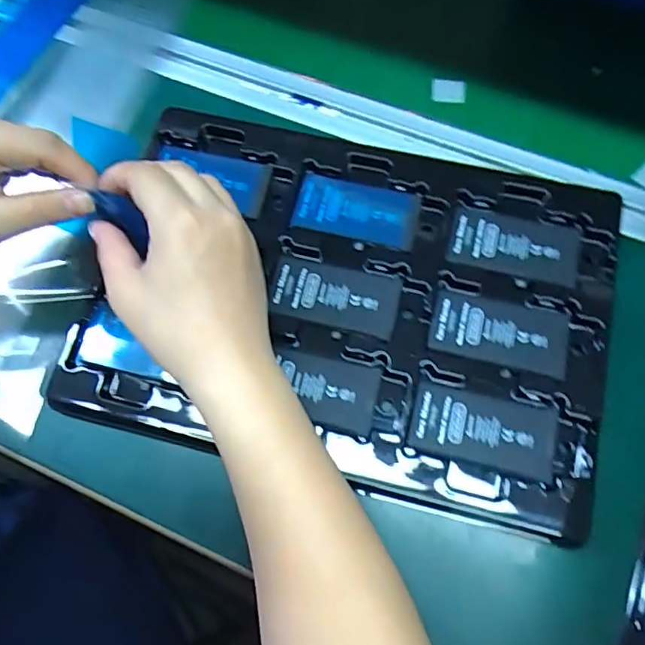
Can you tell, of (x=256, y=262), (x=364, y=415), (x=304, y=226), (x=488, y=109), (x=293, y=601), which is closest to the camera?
(x=293, y=601)

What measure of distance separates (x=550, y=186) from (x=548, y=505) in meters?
0.21

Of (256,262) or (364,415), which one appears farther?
(364,415)

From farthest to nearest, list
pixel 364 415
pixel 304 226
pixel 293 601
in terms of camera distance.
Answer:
1. pixel 304 226
2. pixel 364 415
3. pixel 293 601

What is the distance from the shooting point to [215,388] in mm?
243

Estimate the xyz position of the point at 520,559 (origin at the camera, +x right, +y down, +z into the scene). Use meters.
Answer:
(0.111, 0.134, 0.292)

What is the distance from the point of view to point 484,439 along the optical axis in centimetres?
31.1

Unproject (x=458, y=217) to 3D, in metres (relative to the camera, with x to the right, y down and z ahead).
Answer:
(0.093, -0.071, 0.355)

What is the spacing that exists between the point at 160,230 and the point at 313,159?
0.16 m

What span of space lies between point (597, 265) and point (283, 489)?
247 millimetres

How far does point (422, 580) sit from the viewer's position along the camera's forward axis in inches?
11.47

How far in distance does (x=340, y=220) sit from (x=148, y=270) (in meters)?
0.15

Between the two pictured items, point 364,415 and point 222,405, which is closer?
point 222,405

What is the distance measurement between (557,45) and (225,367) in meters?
0.50

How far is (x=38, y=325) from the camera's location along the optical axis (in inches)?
14.51

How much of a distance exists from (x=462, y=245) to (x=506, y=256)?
3.0 centimetres

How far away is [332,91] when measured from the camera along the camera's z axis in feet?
1.35

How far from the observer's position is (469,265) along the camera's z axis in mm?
346

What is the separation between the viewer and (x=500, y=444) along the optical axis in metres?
0.31

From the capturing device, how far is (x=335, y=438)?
1.036 feet

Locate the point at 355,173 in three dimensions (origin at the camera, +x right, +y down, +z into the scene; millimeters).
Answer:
(23, -107, 376)

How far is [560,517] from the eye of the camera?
298 mm

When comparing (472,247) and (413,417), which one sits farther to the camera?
(472,247)
